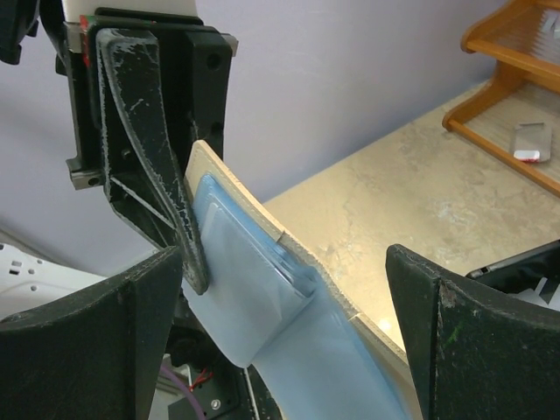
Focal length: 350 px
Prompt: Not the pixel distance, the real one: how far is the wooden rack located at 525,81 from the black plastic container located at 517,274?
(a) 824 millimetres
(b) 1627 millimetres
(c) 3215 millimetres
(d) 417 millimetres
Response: (d)

